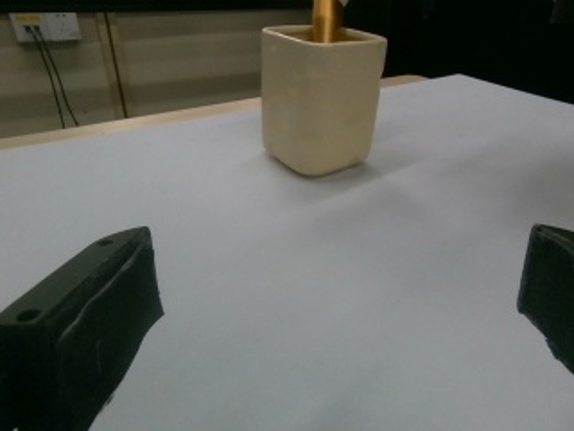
Input: i need the depth for the cup
Output: Approximately 27.8 cm
Input: Tell me the width of the cup in the real world.
Output: Approximately 9.6 cm
